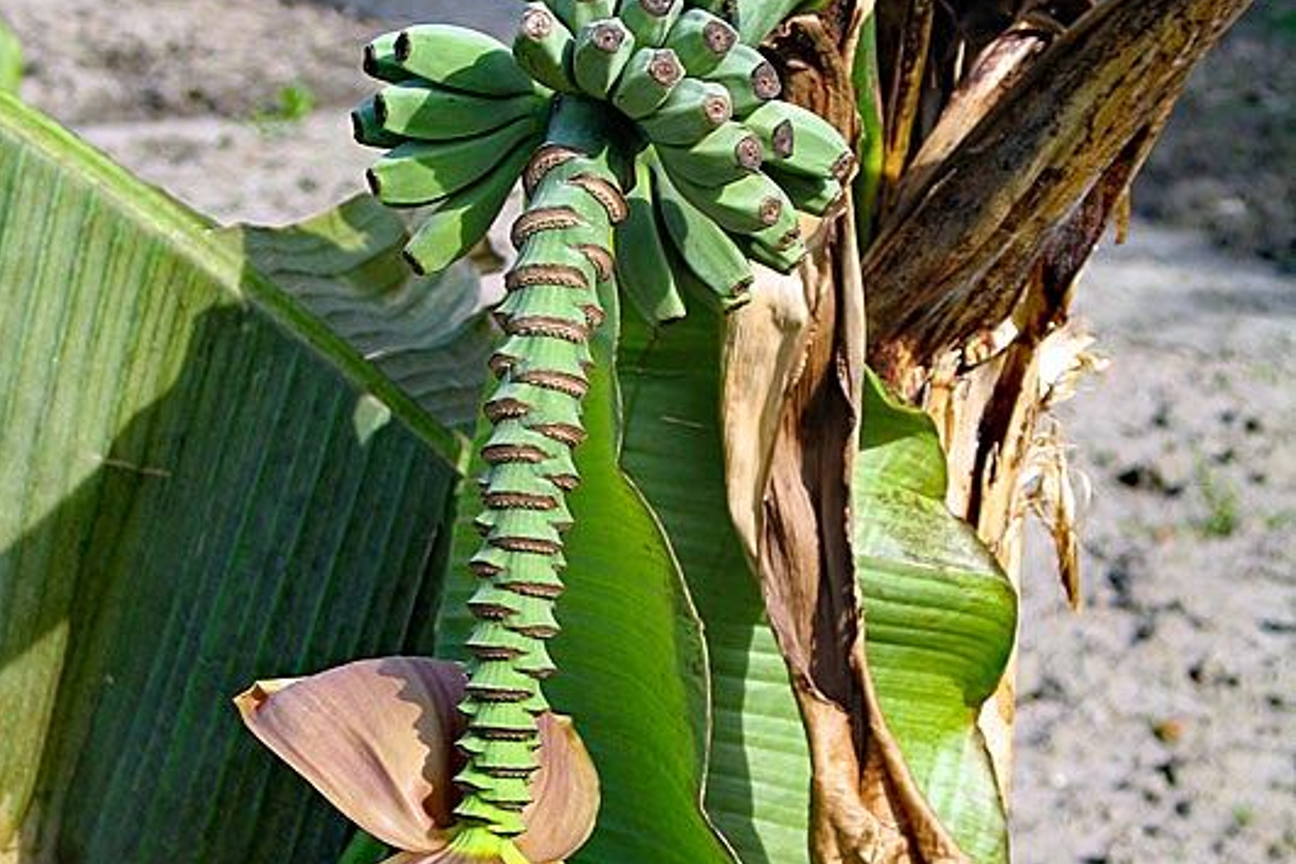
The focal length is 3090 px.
Tip to tip, the green stem measures about 28 centimetres.
The real-world width of the green banana seen at (440,113) is close to 2 centimetres.
The distance of the banana inflorescence seen at (604,157) from the green banana seen at (440,113) is about 12 centimetres.
